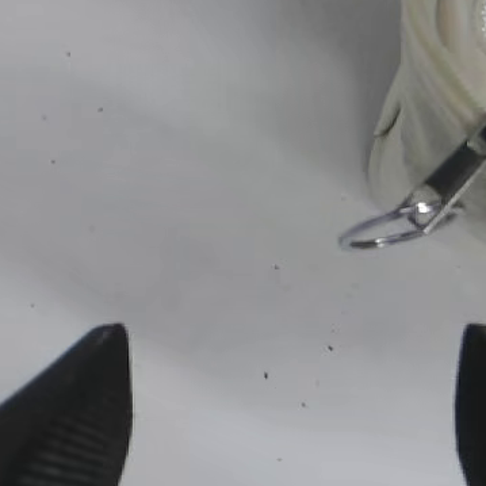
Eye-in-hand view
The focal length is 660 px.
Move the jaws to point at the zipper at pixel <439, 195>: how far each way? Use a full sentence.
To point right at the zipper at pixel <439, 195>, I need to shift 3.3 cm right and 2.1 cm up.
